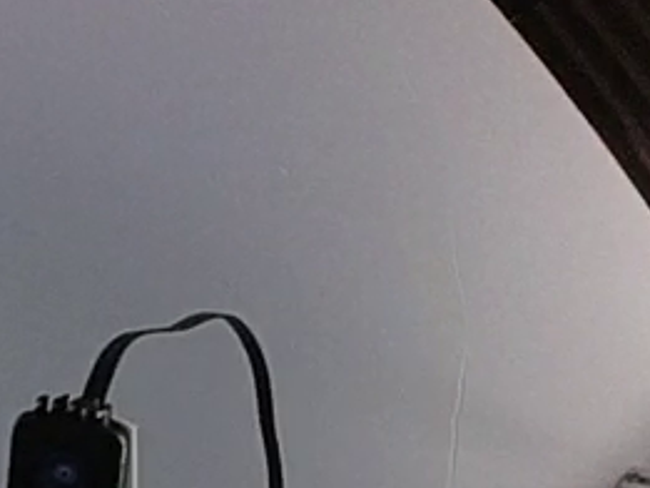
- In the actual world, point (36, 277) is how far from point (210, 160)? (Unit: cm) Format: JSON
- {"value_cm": 17.9}
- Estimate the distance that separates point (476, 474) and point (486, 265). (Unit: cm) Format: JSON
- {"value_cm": 19.6}
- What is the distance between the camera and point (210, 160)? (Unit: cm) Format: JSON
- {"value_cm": 72.2}
